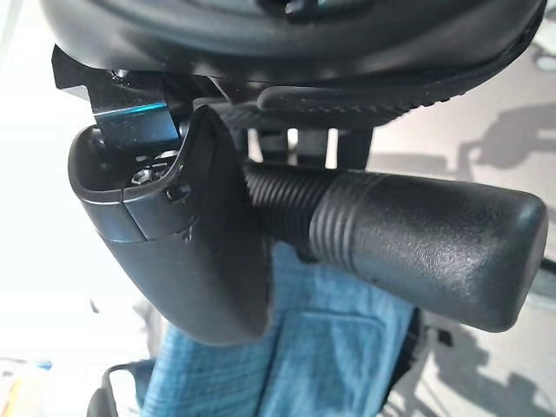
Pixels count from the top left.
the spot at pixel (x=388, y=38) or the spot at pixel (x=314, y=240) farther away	The spot at pixel (x=314, y=240)
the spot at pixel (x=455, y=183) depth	0.070 m
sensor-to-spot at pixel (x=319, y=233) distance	0.078 m
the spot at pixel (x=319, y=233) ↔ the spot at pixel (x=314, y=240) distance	0.003 m
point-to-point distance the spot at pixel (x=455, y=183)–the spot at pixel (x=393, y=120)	0.028 m
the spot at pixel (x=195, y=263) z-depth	0.068 m
